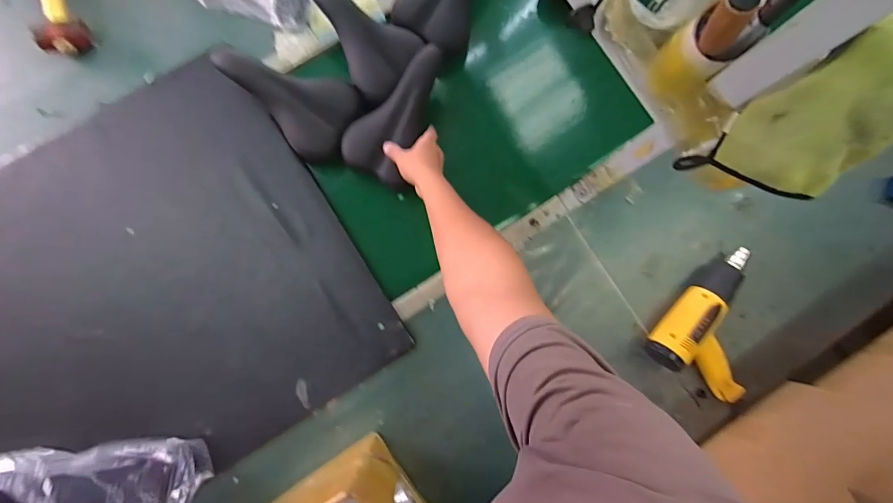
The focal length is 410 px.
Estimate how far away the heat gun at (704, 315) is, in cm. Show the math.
Edges: (739, 247), (734, 402)
True size ≈ 29.1 cm
Size in pixels = √((739 - 734)² + (402 - 247)²) = 155 px
Distance from the camera = focal length × true size / size in pixels = 410 × 29.1 / 155 = 77.0 cm
